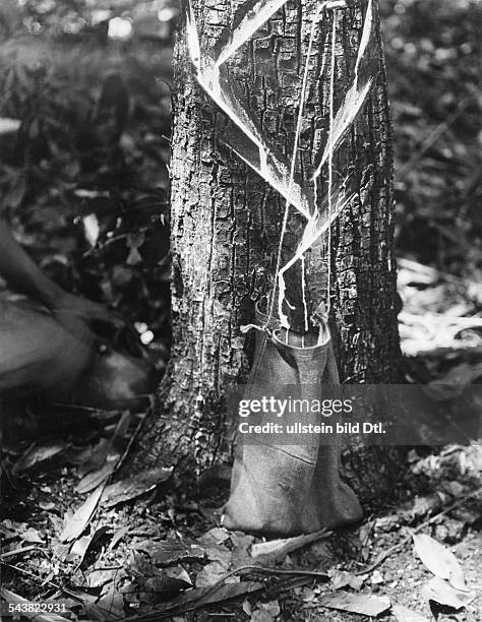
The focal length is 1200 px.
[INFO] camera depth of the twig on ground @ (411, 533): 7.3ft.
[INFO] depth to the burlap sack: 7.1ft.
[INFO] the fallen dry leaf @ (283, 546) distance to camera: 7.1ft.
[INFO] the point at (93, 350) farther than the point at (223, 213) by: 1.2ft.
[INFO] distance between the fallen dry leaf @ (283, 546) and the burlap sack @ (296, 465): 0.5ft.
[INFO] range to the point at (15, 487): 7.4ft.
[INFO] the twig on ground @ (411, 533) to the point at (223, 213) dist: 2.3ft.
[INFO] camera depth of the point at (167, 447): 7.5ft.
